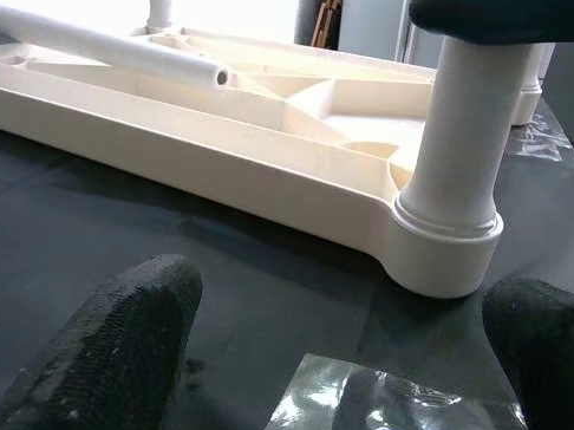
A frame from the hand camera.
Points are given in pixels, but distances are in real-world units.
Question: Work out how far point (x=63, y=228) is from point (x=522, y=252). Use a full sentence.
Answer: The estimated distance from point (x=522, y=252) to point (x=63, y=228) is 26.3 cm.

Question: Can you measure point (x=100, y=189) to point (x=54, y=207)? Use a full sentence.
Answer: A string stretched from point (x=100, y=189) to point (x=54, y=207) would measure 3.0 cm.

Question: What distance separates point (x=282, y=327) from point (x=207, y=194)? Tell me briefly.
Answer: Straight-line distance, point (x=282, y=327) to point (x=207, y=194): 11.2 cm.

Question: I want to know how far point (x=566, y=380) is from the camera. Use a full sentence.
Answer: Along the camera's viewing axis, point (x=566, y=380) is 7.2 cm out.

Question: Of the two, point (x=207, y=194) and point (x=282, y=327), which one is farther back? Use a full sentence.
Answer: Given point (x=207, y=194) and point (x=282, y=327), the farther one from the lens is point (x=207, y=194).

Question: So is point (x=100, y=189) further from the camera than 20 cm, would you say?
Answer: yep

Question: Tell me how far into the scene point (x=522, y=252) sits, measured from the camera. Use a full sentence.
Answer: Point (x=522, y=252) appears at a camera distance of 27.8 cm.

